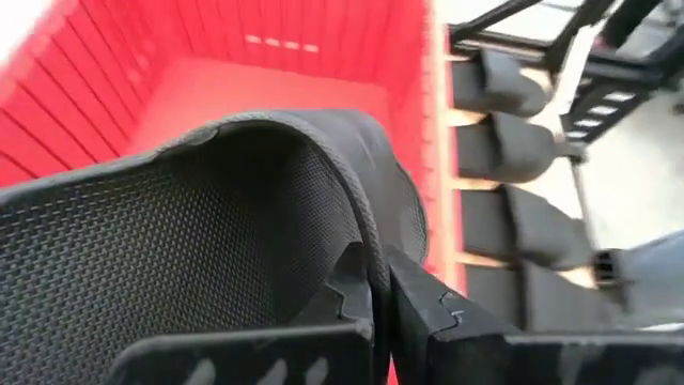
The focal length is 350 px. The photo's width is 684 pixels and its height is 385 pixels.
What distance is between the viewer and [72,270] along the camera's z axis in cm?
10.6

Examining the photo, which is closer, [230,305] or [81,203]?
[81,203]

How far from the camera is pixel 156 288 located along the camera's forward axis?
121 mm

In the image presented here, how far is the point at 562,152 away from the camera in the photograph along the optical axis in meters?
0.61

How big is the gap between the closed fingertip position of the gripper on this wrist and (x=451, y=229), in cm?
19.9

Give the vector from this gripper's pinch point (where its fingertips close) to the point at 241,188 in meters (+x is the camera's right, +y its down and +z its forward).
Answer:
(-0.051, -0.022, 0.027)

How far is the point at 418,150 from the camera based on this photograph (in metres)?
0.36

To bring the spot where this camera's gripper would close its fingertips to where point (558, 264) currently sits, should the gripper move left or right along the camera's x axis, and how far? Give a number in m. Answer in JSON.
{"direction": "right", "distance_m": 0.286}

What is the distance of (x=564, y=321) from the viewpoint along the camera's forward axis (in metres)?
0.41

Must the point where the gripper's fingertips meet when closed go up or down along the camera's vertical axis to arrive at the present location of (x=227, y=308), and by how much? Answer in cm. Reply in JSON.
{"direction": "down", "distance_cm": 2.5}

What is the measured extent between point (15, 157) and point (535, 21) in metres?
0.93

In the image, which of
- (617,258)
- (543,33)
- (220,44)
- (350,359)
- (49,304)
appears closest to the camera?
(350,359)

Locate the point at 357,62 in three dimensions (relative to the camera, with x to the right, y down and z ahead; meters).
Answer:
(0.021, -0.226, 0.586)

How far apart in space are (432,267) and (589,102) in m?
0.73

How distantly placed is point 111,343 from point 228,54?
57.0 centimetres

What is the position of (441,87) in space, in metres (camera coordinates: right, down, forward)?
(0.103, -0.116, 0.367)

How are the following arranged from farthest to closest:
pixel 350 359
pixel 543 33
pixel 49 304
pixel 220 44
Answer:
pixel 543 33, pixel 220 44, pixel 49 304, pixel 350 359

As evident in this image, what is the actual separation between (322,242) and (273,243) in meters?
0.02

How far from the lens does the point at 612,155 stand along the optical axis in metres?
1.71

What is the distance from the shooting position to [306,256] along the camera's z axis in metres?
0.15

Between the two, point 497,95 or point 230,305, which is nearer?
point 230,305

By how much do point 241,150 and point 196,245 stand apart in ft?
0.13

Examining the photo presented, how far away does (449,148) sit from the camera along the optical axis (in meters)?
0.33

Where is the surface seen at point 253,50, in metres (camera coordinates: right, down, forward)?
(-0.153, -0.245, 0.580)

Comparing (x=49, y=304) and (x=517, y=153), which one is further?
(x=517, y=153)

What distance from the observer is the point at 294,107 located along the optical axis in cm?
57.8
